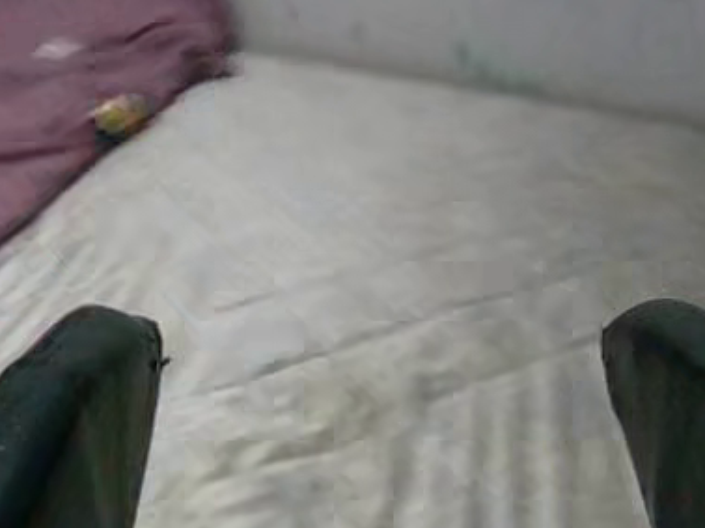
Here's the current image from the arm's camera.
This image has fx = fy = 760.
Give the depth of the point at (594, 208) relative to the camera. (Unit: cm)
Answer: 95.3
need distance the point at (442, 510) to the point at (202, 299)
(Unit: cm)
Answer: 30.8
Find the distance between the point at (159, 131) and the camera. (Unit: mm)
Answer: 1021
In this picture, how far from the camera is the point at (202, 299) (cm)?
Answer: 71.2
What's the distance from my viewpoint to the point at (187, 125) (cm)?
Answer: 104.2
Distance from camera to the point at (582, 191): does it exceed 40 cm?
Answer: yes
